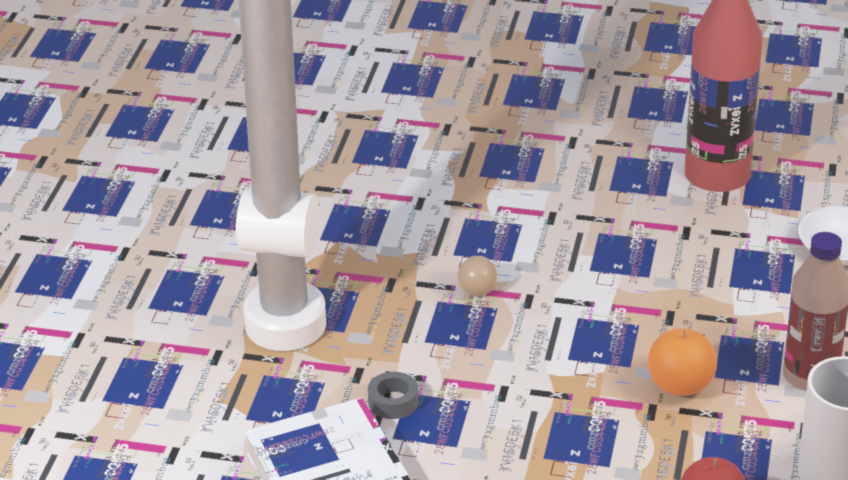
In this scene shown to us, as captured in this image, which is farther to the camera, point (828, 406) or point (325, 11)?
point (325, 11)

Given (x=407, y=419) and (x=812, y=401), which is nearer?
(x=812, y=401)

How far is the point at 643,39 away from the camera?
8.911ft

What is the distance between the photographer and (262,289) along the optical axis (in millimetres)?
2226

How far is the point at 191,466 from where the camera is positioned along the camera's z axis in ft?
6.918

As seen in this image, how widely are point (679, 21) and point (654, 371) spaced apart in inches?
28.67

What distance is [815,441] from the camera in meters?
2.028

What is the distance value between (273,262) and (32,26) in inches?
29.08

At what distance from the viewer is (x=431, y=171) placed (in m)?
2.497

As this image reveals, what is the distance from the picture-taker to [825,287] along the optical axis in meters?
2.103

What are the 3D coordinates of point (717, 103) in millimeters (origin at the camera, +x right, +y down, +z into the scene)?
(325, -151, 2382)

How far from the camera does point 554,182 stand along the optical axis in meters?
2.475

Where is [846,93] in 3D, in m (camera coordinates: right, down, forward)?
(0.512, -0.178, 2.609)

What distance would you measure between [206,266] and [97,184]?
210 millimetres

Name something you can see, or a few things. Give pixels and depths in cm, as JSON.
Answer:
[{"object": "ball", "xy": [477, 275], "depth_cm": 228.4}]

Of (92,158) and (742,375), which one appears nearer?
(742,375)

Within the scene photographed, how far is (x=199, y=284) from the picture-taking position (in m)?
2.337

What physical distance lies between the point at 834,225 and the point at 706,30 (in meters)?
0.260
